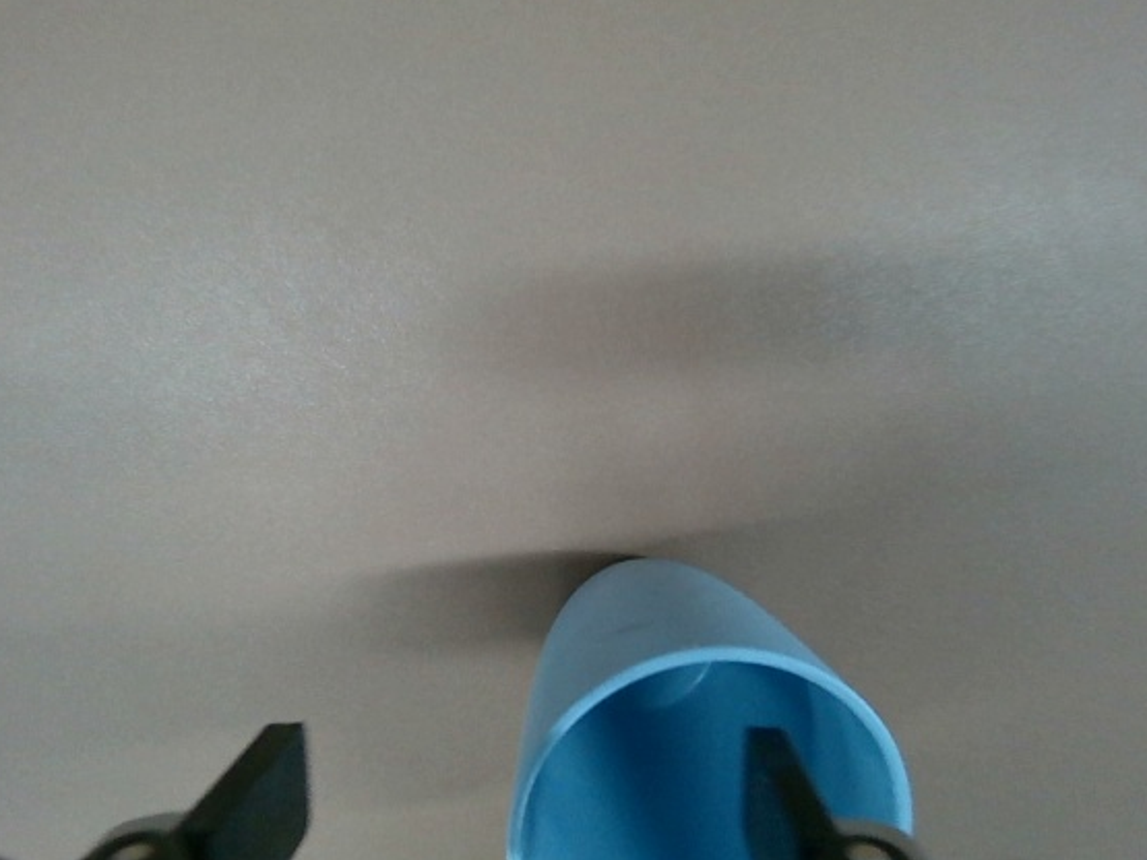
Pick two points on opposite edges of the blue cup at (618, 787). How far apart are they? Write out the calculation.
True size: about 6.5 cm
Endpoints: (507, 859), (819, 660)
Size in pixels = sqrt((819 - 507)^2 + (859 - 660)^2) = 370 px
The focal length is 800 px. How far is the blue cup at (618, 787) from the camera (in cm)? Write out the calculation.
Depth = focal length * true size / size in pixels = 800 * 6.5 / 370 = 14.1 cm
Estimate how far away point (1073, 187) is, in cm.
23.2
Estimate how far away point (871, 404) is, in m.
0.24
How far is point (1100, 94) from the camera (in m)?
0.23
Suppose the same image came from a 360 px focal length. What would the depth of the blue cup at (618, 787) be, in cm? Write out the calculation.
Depth = focal length * true size / size in pixels = 360 * 6.5 / 370 = 6.3 cm
